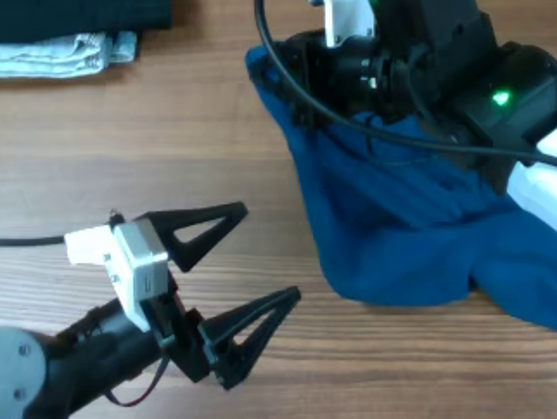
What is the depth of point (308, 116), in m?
0.574
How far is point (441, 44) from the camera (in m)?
0.491
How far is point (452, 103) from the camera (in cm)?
48.2
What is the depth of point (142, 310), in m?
0.562
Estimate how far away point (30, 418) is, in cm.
49.0
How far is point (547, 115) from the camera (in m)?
0.467
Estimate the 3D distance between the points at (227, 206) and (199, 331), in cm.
12.0
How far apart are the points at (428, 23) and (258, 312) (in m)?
0.233
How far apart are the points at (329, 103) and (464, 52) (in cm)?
12.5
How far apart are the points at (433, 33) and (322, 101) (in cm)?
12.4
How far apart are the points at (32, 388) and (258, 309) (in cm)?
15.5
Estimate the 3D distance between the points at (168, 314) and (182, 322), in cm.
1.5
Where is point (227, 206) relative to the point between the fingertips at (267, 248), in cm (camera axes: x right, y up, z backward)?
-3.3, 3.2, -1.7
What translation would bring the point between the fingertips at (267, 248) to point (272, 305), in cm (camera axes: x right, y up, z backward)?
0.8, -3.8, 4.2
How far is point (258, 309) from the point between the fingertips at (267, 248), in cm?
6.4
